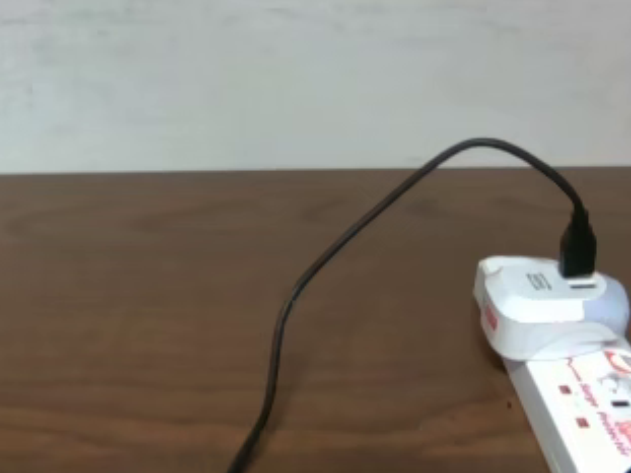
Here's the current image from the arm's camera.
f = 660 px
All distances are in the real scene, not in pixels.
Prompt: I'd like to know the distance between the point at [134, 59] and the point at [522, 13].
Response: 32.8 centimeters.

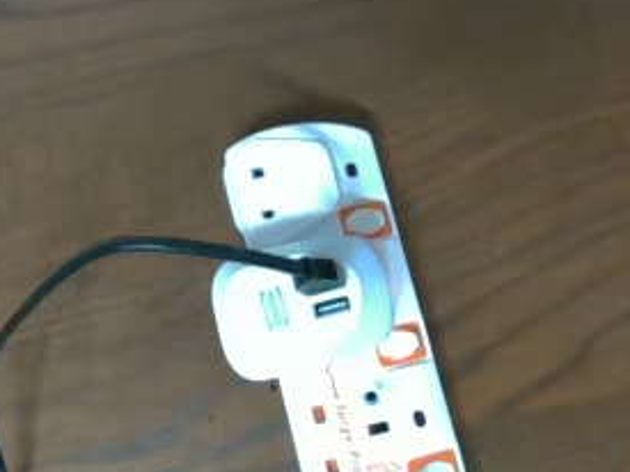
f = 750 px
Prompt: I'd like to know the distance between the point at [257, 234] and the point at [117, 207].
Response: 8.1 centimeters.

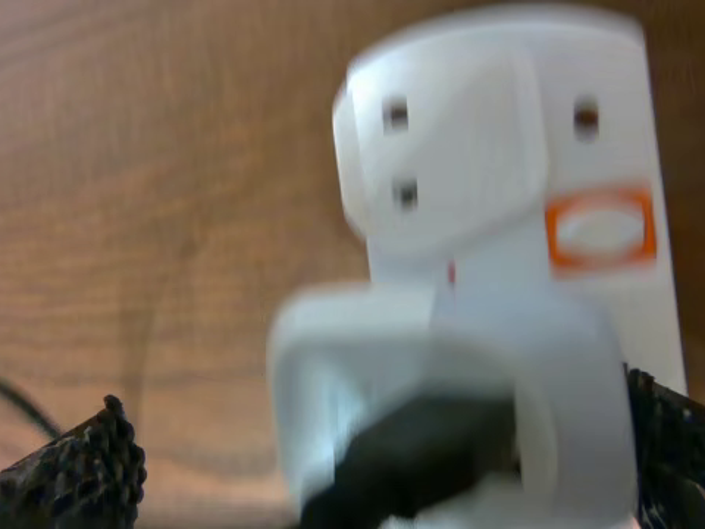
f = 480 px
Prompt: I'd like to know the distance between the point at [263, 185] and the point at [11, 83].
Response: 15.3 centimeters.

